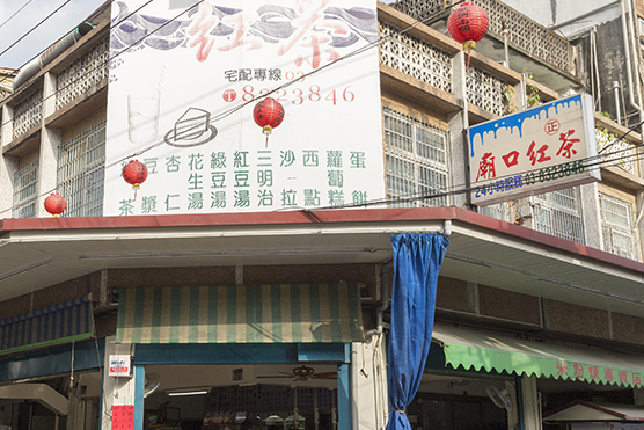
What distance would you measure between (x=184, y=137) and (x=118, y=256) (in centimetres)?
303

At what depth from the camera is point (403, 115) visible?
13984 millimetres

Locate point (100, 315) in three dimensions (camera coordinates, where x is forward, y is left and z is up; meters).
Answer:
(11.03, 3.33, -1.51)

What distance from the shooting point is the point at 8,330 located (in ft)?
43.1

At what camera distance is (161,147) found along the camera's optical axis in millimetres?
12681

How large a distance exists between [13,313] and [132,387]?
161 inches

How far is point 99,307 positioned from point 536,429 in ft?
26.1

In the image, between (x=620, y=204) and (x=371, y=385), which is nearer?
(x=371, y=385)

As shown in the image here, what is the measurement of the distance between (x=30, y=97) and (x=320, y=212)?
1010 cm

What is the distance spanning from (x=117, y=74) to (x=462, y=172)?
6533mm

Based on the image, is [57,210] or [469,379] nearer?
[57,210]

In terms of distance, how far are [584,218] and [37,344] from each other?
12.0m

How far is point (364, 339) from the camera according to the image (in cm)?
1072

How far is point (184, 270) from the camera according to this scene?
1084 cm

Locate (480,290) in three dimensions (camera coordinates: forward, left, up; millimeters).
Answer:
(12968, -2641, -1279)

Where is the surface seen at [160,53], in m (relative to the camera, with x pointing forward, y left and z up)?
(13.20, 2.84, 2.82)

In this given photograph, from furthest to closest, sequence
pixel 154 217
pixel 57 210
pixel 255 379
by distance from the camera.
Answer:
pixel 255 379 → pixel 57 210 → pixel 154 217

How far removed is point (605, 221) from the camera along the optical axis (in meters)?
18.1

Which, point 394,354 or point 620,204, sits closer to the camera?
point 394,354

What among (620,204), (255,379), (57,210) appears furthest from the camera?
(620,204)

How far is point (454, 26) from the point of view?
37.2 feet

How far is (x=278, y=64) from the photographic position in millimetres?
12916

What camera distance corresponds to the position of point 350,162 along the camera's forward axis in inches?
489
